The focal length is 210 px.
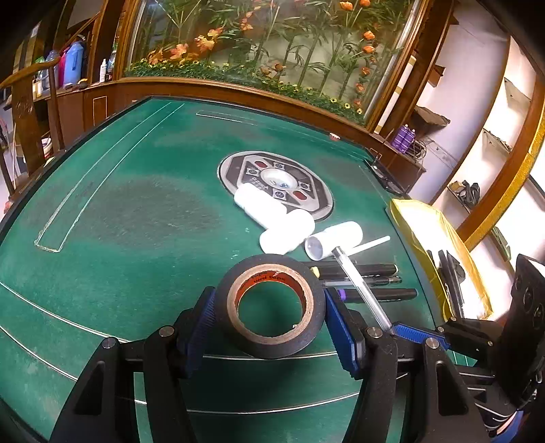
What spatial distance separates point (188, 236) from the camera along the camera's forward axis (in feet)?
0.676

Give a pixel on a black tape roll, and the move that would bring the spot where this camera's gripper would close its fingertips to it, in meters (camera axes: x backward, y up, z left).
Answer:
(272, 269), offset (0.011, 0.015, -0.002)

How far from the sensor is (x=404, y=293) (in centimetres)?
23.0

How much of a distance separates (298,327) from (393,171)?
1671 millimetres

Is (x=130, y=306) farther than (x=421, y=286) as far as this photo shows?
No

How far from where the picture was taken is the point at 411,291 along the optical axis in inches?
9.20

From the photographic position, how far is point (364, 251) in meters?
0.280

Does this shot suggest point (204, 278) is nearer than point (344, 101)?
Yes

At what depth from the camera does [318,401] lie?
13.0 centimetres

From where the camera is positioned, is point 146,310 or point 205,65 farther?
point 205,65

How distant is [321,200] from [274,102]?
1.094 meters

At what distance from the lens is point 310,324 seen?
10.0 cm

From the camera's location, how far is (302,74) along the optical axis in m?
1.057

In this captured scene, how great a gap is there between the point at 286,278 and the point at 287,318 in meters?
0.076

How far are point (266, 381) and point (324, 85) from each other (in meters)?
1.555

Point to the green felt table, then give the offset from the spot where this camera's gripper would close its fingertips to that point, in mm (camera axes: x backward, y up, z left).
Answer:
[136, 211], offset (-74, 62, 152)

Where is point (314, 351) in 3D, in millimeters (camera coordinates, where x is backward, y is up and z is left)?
(-163, -103, -41)

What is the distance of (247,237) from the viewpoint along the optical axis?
0.231 metres

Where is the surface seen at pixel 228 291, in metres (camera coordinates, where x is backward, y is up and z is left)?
(-0.112, -0.031, 0.023)
